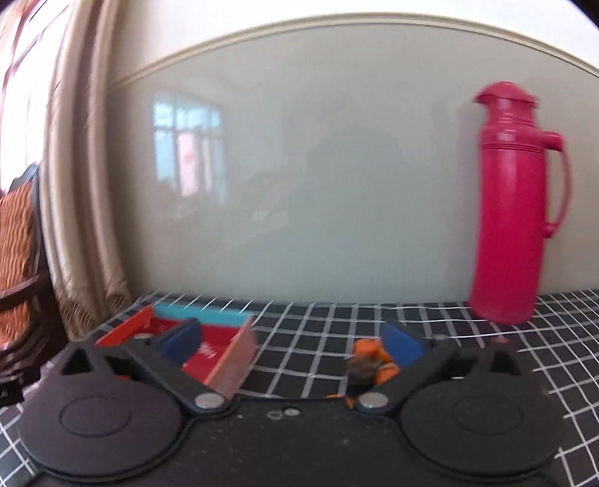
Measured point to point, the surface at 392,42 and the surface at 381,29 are 4 centimetres apart.
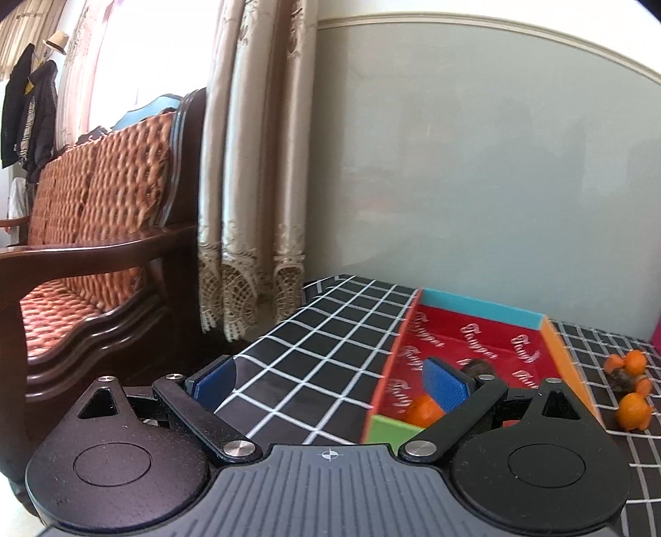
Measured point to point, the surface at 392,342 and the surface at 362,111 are 45 centimetres apart.
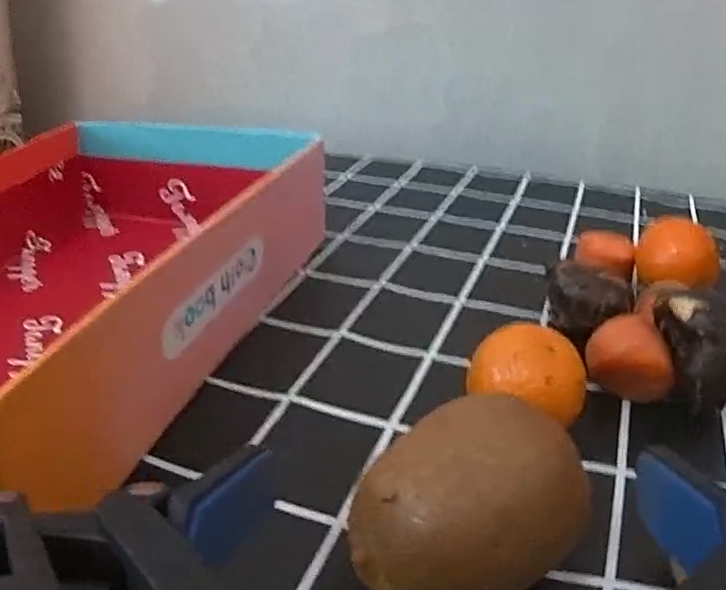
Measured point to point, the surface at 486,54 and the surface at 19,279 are 36 centimetres apart.
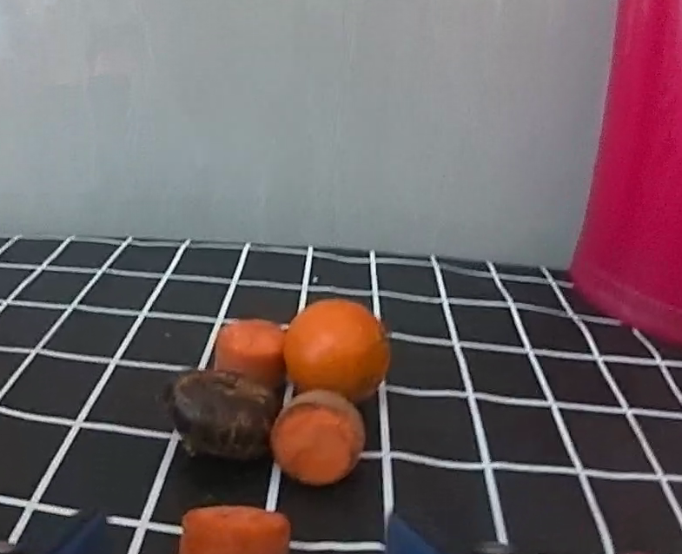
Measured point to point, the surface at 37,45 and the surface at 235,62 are 14 centimetres apart.
